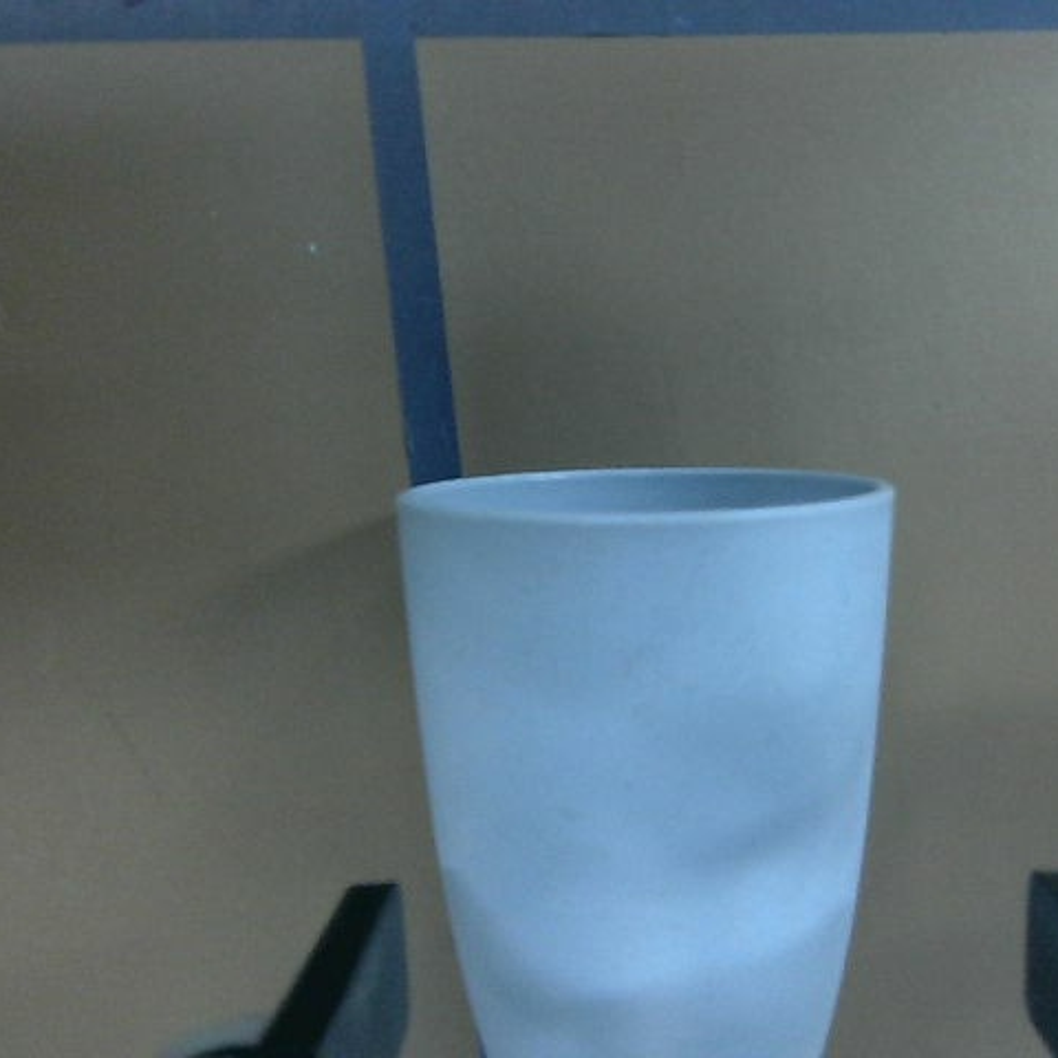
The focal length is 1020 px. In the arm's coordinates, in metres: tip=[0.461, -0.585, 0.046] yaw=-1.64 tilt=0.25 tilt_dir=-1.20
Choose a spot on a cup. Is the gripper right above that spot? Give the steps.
Cup: pixel (651, 644)
Going straight down, the gripper lands at: (708, 900)
Gap right in the picture ≈ -0.012 m
Gap up in the picture ≈ 0.042 m
Picture right, in the arm's axes = (cos(yaw), sin(yaw)) = (cos(-1.64), sin(-1.64)) = (-0.069, -0.998)
Picture up, in the arm's axes = (-sin(yaw), cos(yaw)) = (0.998, -0.069)
Move = gap right × picture right + gap up × picture up = -0.012 × (-0.069, -0.998) + 0.042 × (0.998, -0.069) = (0.043, 0.009) m
Goal = tip + move = (0.461, -0.585) + (0.043, 0.009) = (0.504, -0.576) m
Distance to move = √(0.043² + 0.009²) = 0.044 m
Lined up (within 0.02 m)? 0.044 ≥ 0.02, so no
